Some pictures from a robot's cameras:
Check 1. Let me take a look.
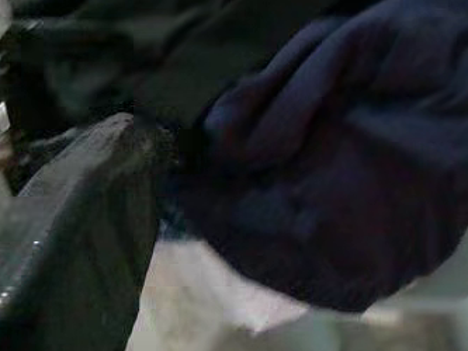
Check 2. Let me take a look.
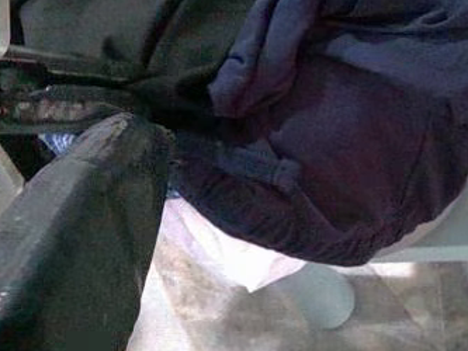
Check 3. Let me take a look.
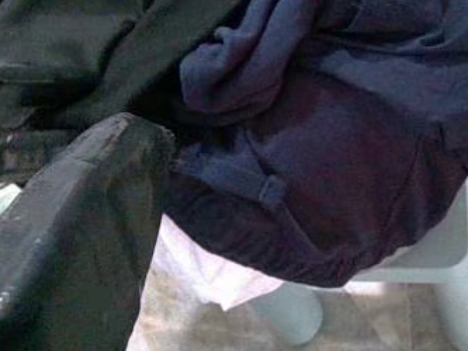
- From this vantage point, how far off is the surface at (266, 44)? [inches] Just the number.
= 10.7
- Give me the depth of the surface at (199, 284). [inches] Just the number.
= 14.6
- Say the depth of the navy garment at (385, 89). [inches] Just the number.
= 10.7
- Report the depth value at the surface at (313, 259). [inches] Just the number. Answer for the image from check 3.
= 12.5
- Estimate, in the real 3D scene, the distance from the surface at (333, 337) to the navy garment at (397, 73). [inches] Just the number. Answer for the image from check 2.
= 25.4
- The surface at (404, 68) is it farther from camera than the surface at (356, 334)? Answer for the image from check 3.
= no
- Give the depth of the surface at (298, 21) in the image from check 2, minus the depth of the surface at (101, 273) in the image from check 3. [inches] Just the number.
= 7.9
